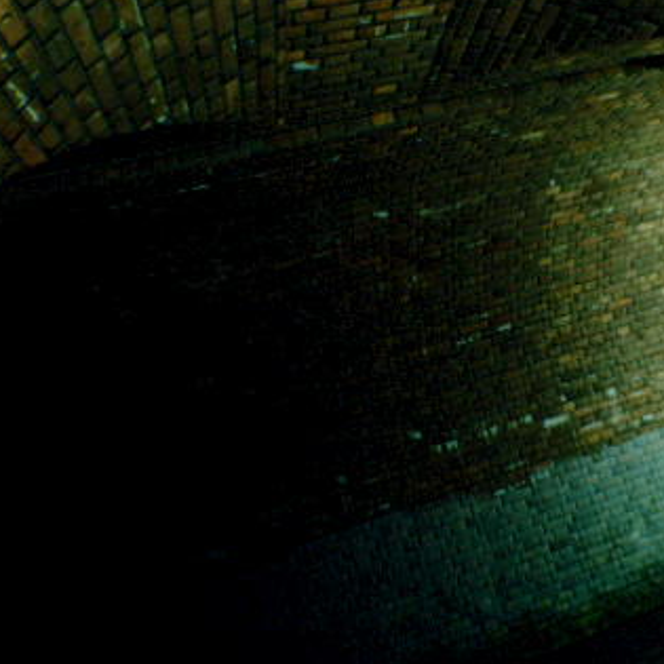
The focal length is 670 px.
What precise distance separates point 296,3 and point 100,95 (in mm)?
908

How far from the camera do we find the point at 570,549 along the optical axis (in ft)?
20.2

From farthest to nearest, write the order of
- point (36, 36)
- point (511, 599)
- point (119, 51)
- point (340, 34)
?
point (511, 599) → point (340, 34) → point (119, 51) → point (36, 36)

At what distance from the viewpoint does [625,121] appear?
16.0 ft

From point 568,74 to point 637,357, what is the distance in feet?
11.3

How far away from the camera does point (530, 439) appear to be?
6.32 m

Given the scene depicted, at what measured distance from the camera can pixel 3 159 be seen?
2.42 metres

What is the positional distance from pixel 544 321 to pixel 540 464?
1385mm

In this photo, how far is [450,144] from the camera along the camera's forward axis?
14.6 feet

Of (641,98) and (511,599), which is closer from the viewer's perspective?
(641,98)

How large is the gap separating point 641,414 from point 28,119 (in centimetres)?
599

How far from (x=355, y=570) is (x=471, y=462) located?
144 cm

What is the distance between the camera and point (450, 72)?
3731mm

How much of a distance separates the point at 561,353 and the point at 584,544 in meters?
1.85

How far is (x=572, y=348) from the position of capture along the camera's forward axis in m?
6.43

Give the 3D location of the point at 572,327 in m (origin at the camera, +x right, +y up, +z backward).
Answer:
(2.39, 0.04, -6.40)

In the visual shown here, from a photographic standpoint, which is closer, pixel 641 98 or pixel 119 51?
pixel 119 51

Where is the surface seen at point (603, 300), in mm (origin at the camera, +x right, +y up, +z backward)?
(2714, 307, -6401)

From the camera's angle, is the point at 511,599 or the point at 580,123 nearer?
the point at 580,123

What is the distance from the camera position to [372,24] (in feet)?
10.4

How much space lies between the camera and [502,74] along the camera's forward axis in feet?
12.7

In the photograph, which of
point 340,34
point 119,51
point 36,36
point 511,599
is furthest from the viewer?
point 511,599

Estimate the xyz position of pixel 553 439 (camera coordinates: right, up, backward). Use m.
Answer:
(2.18, -1.05, -6.34)
